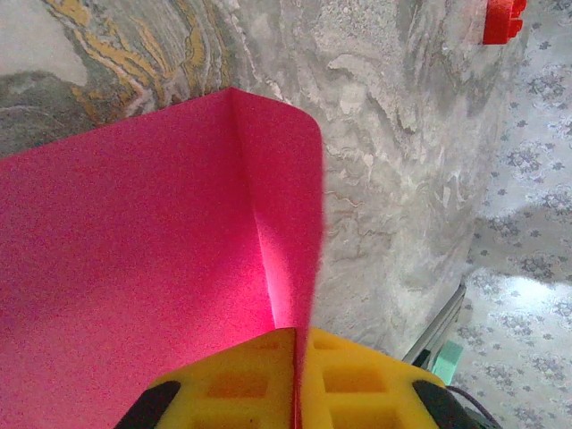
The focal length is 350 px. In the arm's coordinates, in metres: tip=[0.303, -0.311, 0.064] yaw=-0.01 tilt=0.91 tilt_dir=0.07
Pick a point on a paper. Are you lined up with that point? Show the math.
Paper: at (152, 268)
Spot straight below the gripper: (194, 289)
Error right in the image ≈ -0.012 m
Error up in the image ≈ 0.014 m
Image right, in the arm's axes = (cos(yaw), sin(yaw)) = (cos(-0.01), sin(-0.01)) = (1.000, -0.010)
Image up, in the arm's axes = (-sin(yaw), cos(yaw)) = (0.010, 1.000)
Move = error right * image right + error up * image up = -0.012 * (1.000, -0.010) + 0.014 * (0.010, 1.000) = (-0.012, 0.014) m
New position = tip + move = (0.303, -0.311) + (-0.012, 0.014) = (0.291, -0.297) m
Length of the move = sqrt((-0.012)^2 + 0.014^2) = 0.018 m
Lined up (within 0.02 m)? 0.018 < 0.02, so yes
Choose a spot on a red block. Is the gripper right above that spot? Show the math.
Red block: at (500, 20)
Spot straight below the gripper: (194, 289)
Error right in the image ≈ 0.317 m
Error up in the image ≈ 0.109 m
Image right, in the arm's axes = (cos(yaw), sin(yaw)) = (cos(-0.01), sin(-0.01)) = (1.000, -0.010)
Image up, in the arm's axes = (-sin(yaw), cos(yaw)) = (0.010, 1.000)
Move = error right * image right + error up * image up = 0.317 * (1.000, -0.010) + 0.109 * (0.010, 1.000) = (0.318, 0.106) m
New position = tip + move = (0.303, -0.311) + (0.318, 0.106) = (0.621, -0.205) m
Length of the move = sqrt(0.318^2 + 0.106^2) = 0.335 m
Lined up (within 0.02 m)? 0.335 >= 0.02, so no
